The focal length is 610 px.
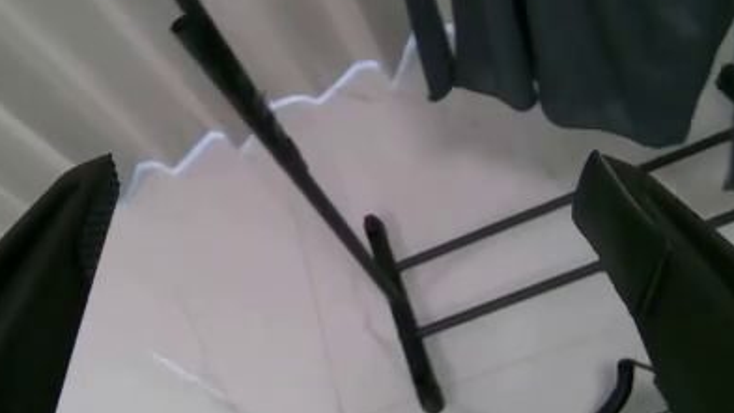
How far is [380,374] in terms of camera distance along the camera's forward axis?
1103 millimetres

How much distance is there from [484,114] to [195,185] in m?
0.72

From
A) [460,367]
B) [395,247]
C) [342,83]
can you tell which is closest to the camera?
[460,367]

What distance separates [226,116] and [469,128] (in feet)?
1.93

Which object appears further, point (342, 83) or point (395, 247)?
point (342, 83)

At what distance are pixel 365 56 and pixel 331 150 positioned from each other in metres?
0.26

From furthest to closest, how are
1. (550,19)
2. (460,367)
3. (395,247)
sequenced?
(395,247), (460,367), (550,19)

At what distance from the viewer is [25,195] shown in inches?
56.40

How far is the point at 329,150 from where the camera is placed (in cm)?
142.4

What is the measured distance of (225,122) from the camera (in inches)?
58.42

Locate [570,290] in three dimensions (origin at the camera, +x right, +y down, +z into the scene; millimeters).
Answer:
(343, 143, 1080)

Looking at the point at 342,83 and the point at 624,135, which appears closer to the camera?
the point at 624,135

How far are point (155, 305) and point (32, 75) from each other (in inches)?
22.85

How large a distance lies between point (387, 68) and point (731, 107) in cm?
69.9

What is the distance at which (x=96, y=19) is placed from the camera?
3.945ft

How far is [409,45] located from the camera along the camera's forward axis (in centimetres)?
146.2

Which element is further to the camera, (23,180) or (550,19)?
(23,180)

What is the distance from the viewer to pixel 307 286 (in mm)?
1244

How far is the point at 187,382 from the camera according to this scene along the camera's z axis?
1212 millimetres

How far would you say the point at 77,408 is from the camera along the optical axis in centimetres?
125.5

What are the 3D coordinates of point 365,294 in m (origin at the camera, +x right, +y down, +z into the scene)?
(-0.007, 0.172, 1.198)

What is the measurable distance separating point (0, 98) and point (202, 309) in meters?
0.64

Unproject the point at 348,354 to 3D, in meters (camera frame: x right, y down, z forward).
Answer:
(-0.038, 0.276, 1.143)
